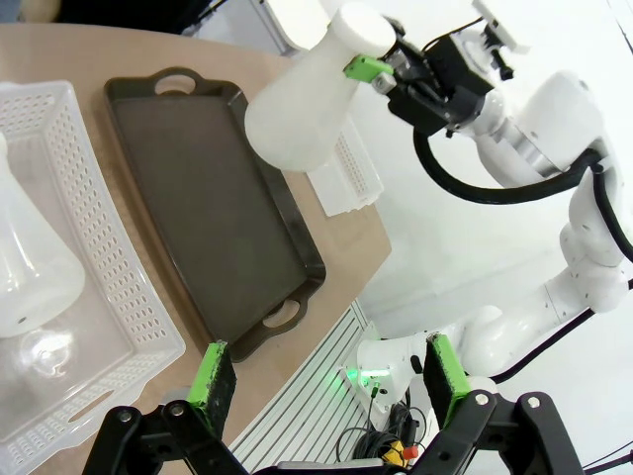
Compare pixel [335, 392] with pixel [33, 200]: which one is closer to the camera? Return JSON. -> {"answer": "pixel [33, 200]"}
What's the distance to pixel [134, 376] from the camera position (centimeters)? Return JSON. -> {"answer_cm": 27.0}
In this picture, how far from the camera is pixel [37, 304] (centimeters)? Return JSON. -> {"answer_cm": 20.7}
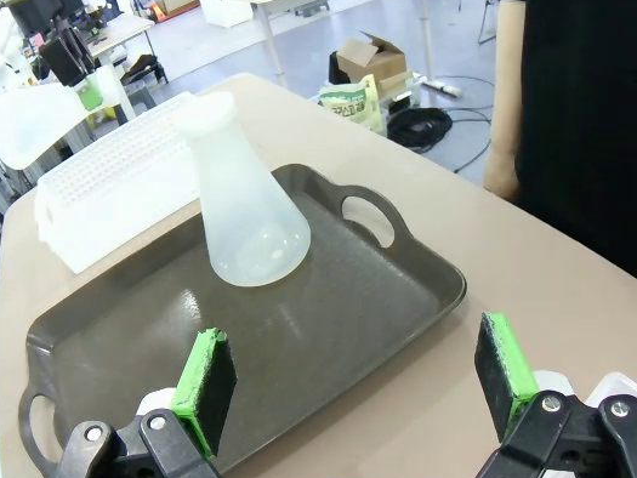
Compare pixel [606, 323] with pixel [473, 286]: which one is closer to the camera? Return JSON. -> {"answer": "pixel [606, 323]"}
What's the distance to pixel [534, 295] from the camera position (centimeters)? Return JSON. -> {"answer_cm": 33.6}
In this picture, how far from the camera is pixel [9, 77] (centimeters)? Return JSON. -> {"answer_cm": 193.6}
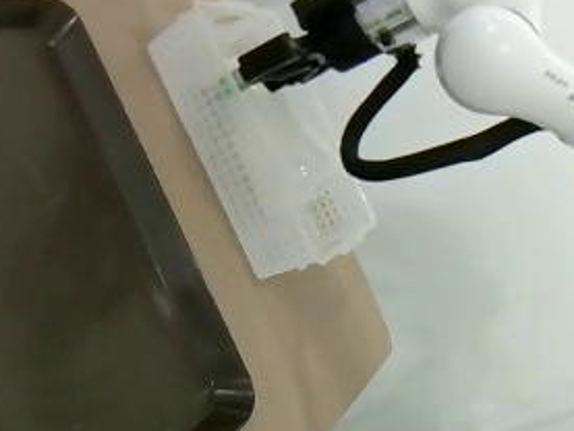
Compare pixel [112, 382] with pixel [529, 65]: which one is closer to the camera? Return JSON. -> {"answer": "pixel [112, 382]"}
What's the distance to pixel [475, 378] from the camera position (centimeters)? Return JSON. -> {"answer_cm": 168.4}
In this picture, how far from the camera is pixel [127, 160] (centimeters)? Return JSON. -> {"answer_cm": 61.0}
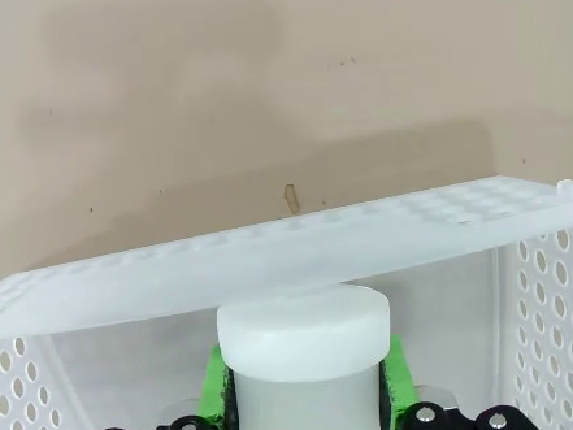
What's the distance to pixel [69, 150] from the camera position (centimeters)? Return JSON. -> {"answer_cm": 15.3}
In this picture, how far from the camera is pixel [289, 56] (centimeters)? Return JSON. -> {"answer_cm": 14.8}
